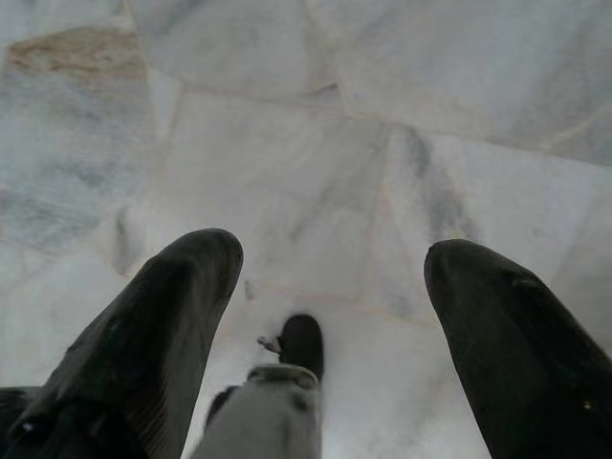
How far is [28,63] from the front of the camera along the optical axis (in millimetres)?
755

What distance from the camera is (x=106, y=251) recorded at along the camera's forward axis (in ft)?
2.276

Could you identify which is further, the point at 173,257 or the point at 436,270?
the point at 436,270

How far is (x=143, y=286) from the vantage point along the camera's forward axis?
6.7cm

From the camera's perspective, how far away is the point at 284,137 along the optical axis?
2.238 feet

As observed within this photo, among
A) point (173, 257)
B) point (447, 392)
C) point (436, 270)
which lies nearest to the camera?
point (173, 257)

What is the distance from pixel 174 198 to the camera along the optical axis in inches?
27.20

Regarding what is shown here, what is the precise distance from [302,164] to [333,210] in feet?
0.319

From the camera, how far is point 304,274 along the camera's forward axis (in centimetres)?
65.4

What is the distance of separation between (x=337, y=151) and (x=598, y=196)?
0.432 meters

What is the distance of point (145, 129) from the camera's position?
710 mm

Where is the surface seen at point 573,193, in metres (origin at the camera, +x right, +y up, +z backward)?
(0.440, 0.054, -0.626)

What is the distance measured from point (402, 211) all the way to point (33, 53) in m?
0.773

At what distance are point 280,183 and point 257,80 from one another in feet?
0.639

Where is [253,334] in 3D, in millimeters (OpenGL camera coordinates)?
(-86, -182, -651)

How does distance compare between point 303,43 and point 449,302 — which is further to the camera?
point 303,43

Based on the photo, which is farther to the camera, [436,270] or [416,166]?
[416,166]

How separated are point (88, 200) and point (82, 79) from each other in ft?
0.777

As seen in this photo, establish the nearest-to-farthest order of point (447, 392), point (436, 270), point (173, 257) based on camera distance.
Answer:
point (173, 257)
point (436, 270)
point (447, 392)

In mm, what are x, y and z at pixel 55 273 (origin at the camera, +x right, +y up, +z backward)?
(-453, -87, -699)

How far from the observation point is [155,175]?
0.699m

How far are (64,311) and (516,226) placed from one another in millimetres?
798

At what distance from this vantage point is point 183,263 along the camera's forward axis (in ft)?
0.240
